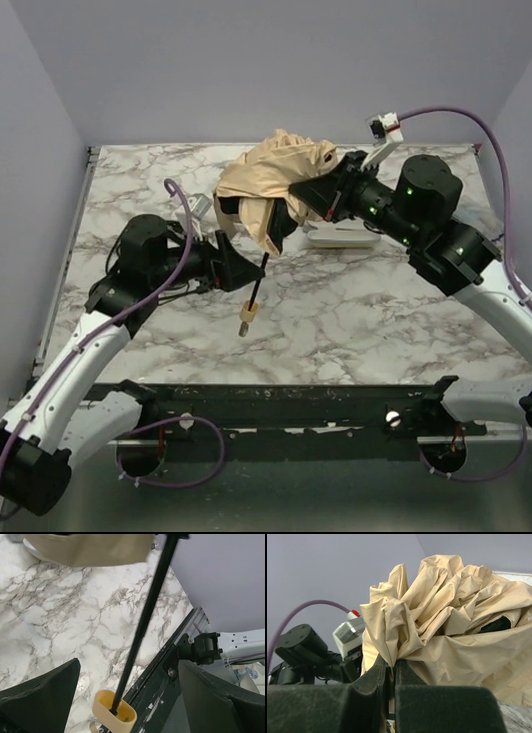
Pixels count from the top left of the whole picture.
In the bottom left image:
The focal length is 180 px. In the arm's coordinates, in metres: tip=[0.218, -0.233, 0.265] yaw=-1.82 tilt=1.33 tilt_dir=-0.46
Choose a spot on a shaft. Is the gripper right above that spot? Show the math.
Shaft: pixel (146, 616)
Where the gripper would land: (45, 690)
Gap right in the picture ≈ -0.010 m (measured parallel to the ground, though from here the point appears right of the landing spot)
Gap up in the picture ≈ 0.028 m
Picture right, in the arm's axes = (cos(yaw), sin(yaw)) = (cos(-1.82), sin(-1.82)) = (-0.247, -0.969)
Picture up, in the arm's axes = (-sin(yaw), cos(yaw)) = (0.969, -0.247)
Move = gap right × picture right + gap up × picture up = -0.010 × (-0.247, -0.969) + 0.028 × (0.969, -0.247) = (0.030, 0.003) m
Goal = tip + move = (0.218, -0.233) + (0.030, 0.003) = (0.248, -0.230) m
Length of the move = √(0.030² + 0.003²) = 0.030 m
Lined up (within 0.02 m)? 0.030 ≥ 0.02, so no
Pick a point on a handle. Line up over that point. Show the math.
Handle: pixel (114, 712)
Where the gripper would land: (45, 690)
Gap right in the picture ≈ 0.026 m
Gap up in the picture ≈ -0.037 m
Picture right, in the arm's axes = (cos(yaw), sin(yaw)) = (cos(-1.82), sin(-1.82)) = (-0.247, -0.969)
Picture up, in the arm's axes = (-sin(yaw), cos(yaw)) = (0.969, -0.247)
Move = gap right × picture right + gap up × picture up = 0.026 × (-0.247, -0.969) + (-0.037) × (0.969, -0.247) = (-0.042, -0.016) m
Goal = tip + move = (0.218, -0.233) + (-0.042, -0.016) = (0.176, -0.249) m
Length of the move = √((-0.042)² + (-0.016)²) = 0.045 m
Already lined up (within 0.02 m)? 0.045 ≥ 0.02, so no
